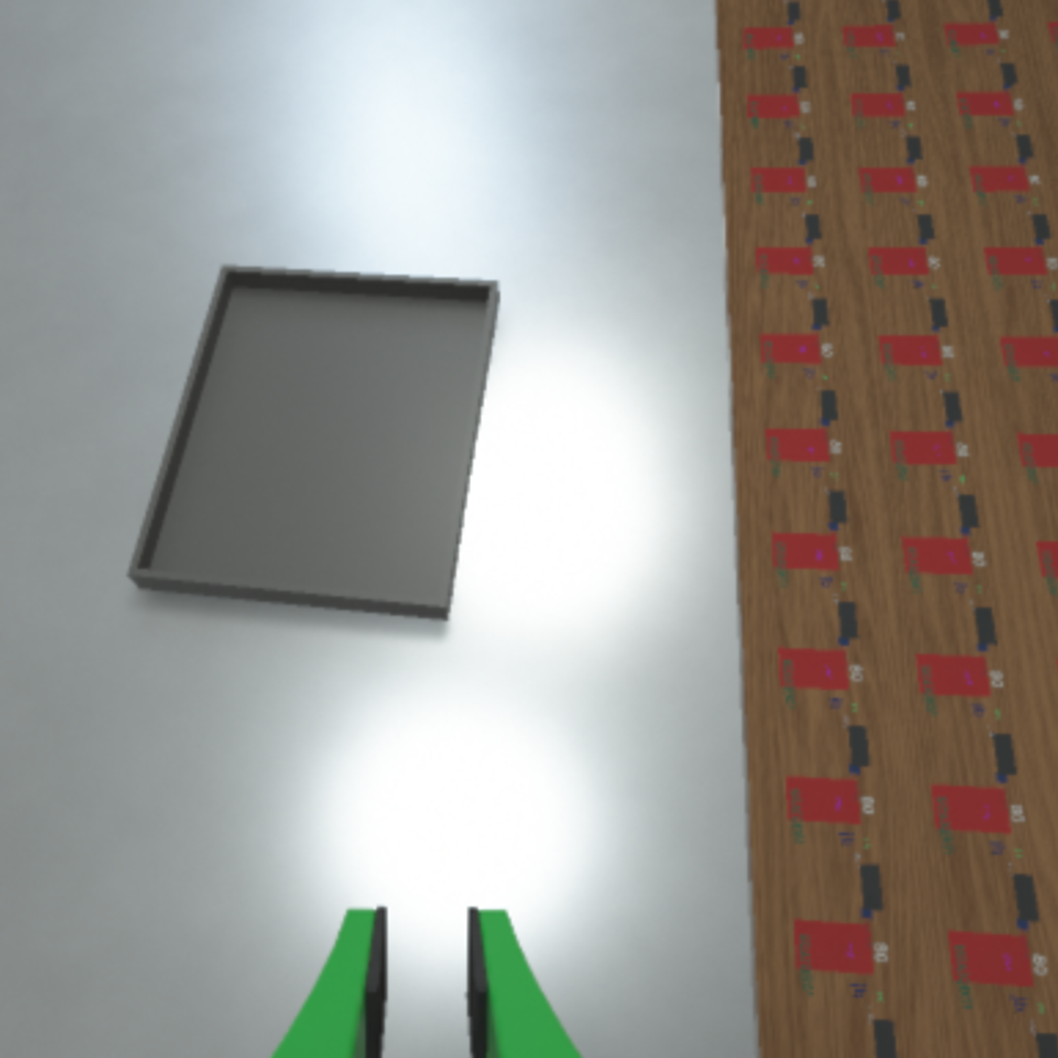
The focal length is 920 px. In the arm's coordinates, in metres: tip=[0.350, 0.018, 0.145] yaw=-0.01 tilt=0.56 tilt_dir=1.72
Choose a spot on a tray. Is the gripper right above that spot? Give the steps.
Tray: pixel (325, 443)
Spot straight below the gripper: (486, 996)
Offset right in the image ≈ -0.071 m
Offset up in the image ≈ 0.242 m
Image right, in the arm's axes = (cos(yaw), sin(yaw)) = (cos(-0.01), sin(-0.01)) = (1.000, -0.010)
Image up, in the arm's axes = (-sin(yaw), cos(yaw)) = (0.010, 1.000)
Move = offset right × image right + offset up × image up = -0.071 × (1.000, -0.010) + 0.242 × (0.010, 1.000) = (-0.069, 0.243) m
New position = tip + move = (0.350, 0.018) + (-0.069, 0.243) = (0.281, 0.261) m
Length of the move = √((-0.069)² + 0.243²) = 0.253 m
Lined up (within 0.02 m)? 0.253 ≥ 0.02, so no
